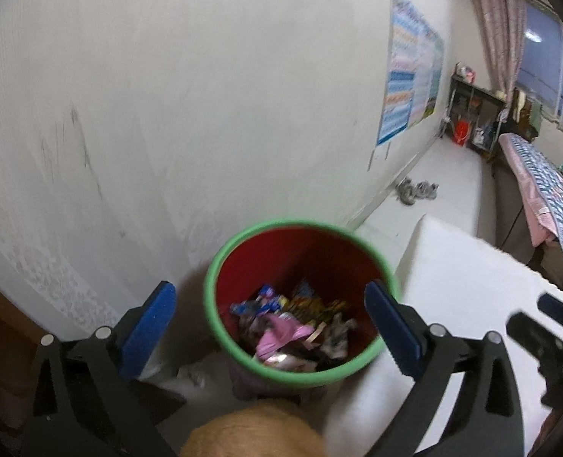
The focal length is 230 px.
Operator: What distance separates point (x=101, y=315) from the camera?
Robot: 0.298m
Operator: distance from camera to point (x=398, y=284)?
Robot: 0.335m
Operator: what is distance of point (x=326, y=265) to the camera
Robot: 0.402m
Operator: Could you tell me how far apart point (x=101, y=315) and point (x=371, y=123) really are?
Robot: 0.847m
